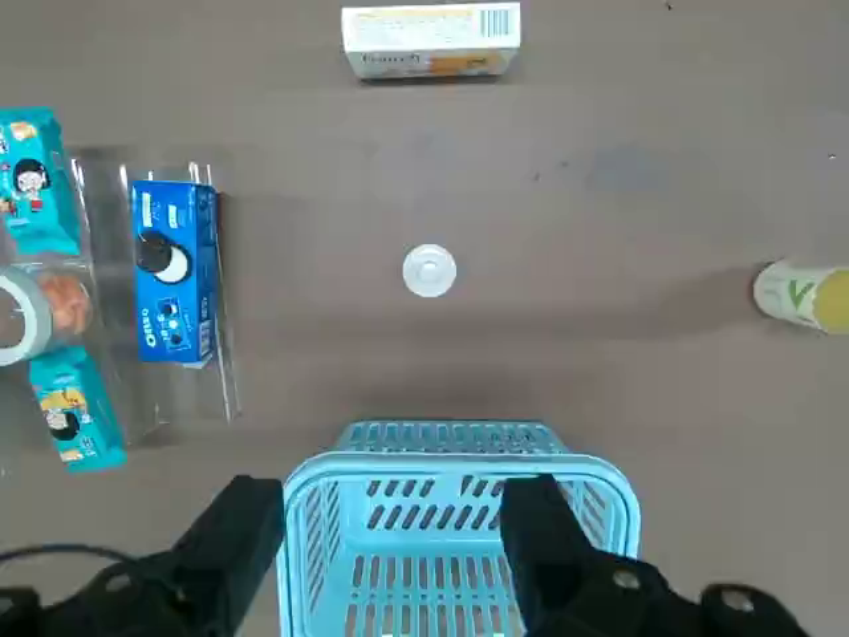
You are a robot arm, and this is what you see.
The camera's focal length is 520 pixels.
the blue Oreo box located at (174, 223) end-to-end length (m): 0.172
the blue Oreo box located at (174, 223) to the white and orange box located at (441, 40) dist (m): 0.297
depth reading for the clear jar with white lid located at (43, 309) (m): 0.415
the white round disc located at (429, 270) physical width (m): 0.058
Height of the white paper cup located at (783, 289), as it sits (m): 0.091
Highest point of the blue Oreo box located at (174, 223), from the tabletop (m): 0.085
